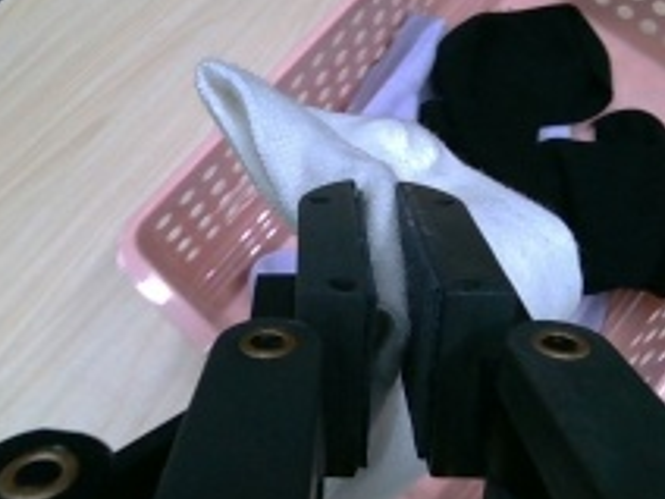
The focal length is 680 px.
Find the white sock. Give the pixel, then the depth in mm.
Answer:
(512,233), 137 mm

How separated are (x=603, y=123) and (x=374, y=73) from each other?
127 millimetres

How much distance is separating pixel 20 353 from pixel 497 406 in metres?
0.334

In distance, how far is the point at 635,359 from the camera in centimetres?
30.2

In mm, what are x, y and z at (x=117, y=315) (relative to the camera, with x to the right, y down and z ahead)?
(-114, 35, 362)

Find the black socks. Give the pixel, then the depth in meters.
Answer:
[638,199], 0.336 meters

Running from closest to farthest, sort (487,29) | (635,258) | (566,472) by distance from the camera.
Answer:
(566,472) → (635,258) → (487,29)

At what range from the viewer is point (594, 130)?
370mm

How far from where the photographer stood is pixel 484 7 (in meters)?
0.400

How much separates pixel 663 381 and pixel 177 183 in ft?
0.690

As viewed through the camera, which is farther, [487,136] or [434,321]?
[487,136]

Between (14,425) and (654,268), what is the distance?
0.327 metres

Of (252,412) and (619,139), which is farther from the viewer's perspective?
(619,139)

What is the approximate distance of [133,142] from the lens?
1.280ft

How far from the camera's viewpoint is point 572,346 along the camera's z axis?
77 millimetres

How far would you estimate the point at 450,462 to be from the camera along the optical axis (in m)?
0.089

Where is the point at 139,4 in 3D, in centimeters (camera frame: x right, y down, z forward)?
(-11.9, -15.1, 41.7)

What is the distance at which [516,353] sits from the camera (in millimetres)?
75

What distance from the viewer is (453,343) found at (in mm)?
85
